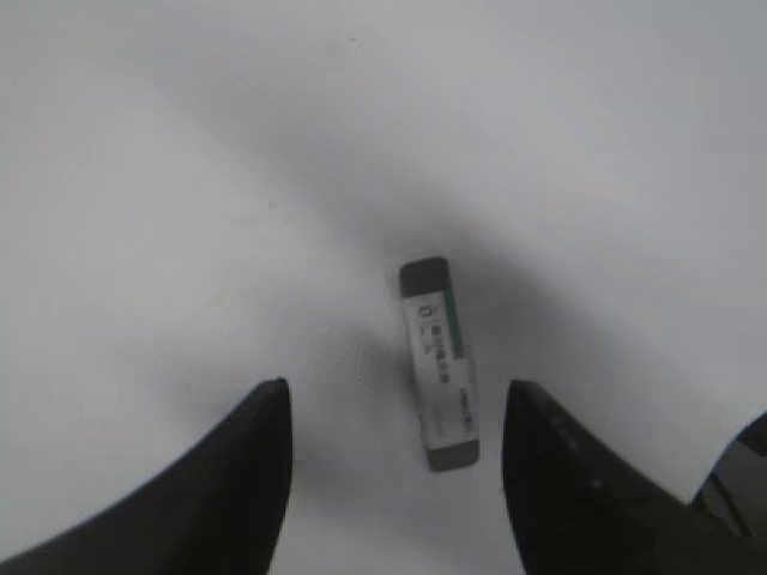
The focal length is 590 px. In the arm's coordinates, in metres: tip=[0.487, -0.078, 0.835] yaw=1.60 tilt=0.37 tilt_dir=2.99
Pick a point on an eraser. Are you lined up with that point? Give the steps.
Eraser: at (440, 365)
Going straight down, the gripper lands at: (378, 378)
Offset right in the picture: about 0.017 m
Offset up in the picture: about 0.007 m
Picture right, in the arm's axes = (cos(yaw), sin(yaw)) = (cos(1.60), sin(1.60)) = (-0.029, 1.000)
Picture up, in the arm's axes = (-sin(yaw), cos(yaw)) = (-1.000, -0.029)
Move = offset right * picture right + offset up * picture up = 0.017 * (-0.029, 1.000) + 0.007 * (-1.000, -0.029) = (-0.007, 0.017) m
Goal = tip + move = (0.487, -0.078) + (-0.007, 0.017) = (0.480, -0.061) m
Length of the move = sqrt((-0.007)^2 + 0.017^2) = 0.018 m
Lined up (within 0.02 m)? 0.018 < 0.02, so yes
